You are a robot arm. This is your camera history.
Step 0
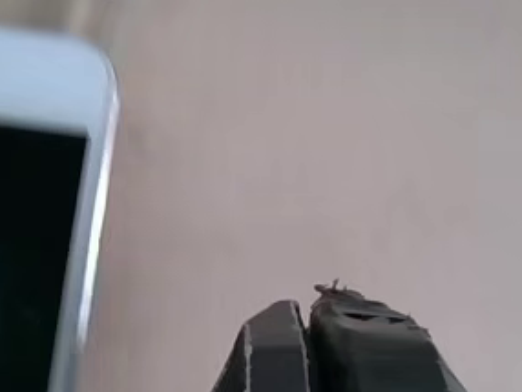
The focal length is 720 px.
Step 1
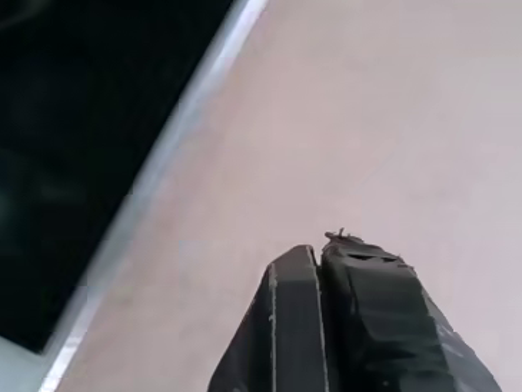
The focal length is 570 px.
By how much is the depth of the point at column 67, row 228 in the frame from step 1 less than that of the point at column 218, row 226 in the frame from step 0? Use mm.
41 mm
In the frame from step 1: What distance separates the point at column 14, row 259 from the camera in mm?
96 mm
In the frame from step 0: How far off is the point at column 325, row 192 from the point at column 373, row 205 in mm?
12 mm
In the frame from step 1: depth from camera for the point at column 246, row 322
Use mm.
73 mm
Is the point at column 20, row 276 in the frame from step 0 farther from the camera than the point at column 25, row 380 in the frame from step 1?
Yes
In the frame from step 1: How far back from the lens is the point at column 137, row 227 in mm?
103 mm
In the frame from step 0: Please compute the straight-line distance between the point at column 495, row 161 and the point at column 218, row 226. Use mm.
76 mm
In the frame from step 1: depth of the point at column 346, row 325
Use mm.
68 mm
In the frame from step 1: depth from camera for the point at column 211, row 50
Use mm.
116 mm
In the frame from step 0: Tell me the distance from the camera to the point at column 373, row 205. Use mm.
159 mm
